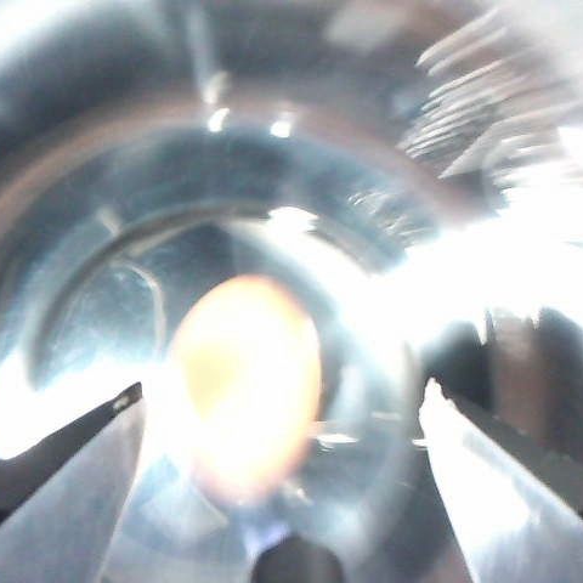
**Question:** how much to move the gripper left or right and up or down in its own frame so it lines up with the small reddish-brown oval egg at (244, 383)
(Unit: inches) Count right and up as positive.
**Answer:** [-0.6, -1.3]

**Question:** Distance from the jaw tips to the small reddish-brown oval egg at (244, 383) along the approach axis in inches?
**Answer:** 2.3

